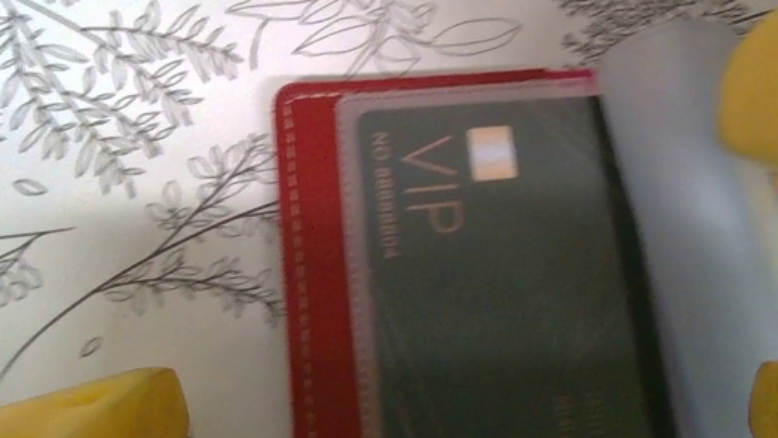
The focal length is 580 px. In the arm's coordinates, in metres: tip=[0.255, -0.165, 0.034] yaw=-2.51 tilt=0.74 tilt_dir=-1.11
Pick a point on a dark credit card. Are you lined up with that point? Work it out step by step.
Dark credit card: at (514, 327)
Going straight down, the gripper lands at: (460, 385)
Error right in the image: about 0.010 m
Error up in the image: about 0.011 m
Image right, in the arm's axes = (cos(yaw), sin(yaw)) = (cos(-2.51), sin(-2.51)) = (-0.807, -0.590)
Image up, in the arm's axes = (-sin(yaw), cos(yaw)) = (0.590, -0.807)
Move = error right * image right + error up * image up = 0.010 * (-0.807, -0.590) + 0.011 * (0.590, -0.807) = (-0.002, -0.015) m
New position = tip + move = (0.255, -0.165) + (-0.002, -0.015) = (0.253, -0.180) m
Distance to move = sqrt((-0.002)^2 + (-0.015)^2) = 0.015 m
Lined up (within 0.02 m)? 0.015 < 0.02, so yes
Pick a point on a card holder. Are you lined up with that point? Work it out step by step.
Card holder: at (308, 312)
Going straight down, the gripper lands at: (460, 385)
Error right in the image: about -0.028 m
Error up in the image: about 0.013 m
Image right, in the arm's axes = (cos(yaw), sin(yaw)) = (cos(-2.51), sin(-2.51)) = (-0.807, -0.590)
Image up, in the arm's axes = (-sin(yaw), cos(yaw)) = (0.590, -0.807)
Move = error right * image right + error up * image up = -0.028 * (-0.807, -0.590) + 0.013 * (0.590, -0.807) = (0.030, 0.006) m
New position = tip + move = (0.255, -0.165) + (0.030, 0.006) = (0.285, -0.159) m
Distance to move = sqrt(0.030^2 + 0.006^2) = 0.031 m
Lined up (within 0.02 m)? 0.031 >= 0.02, so no
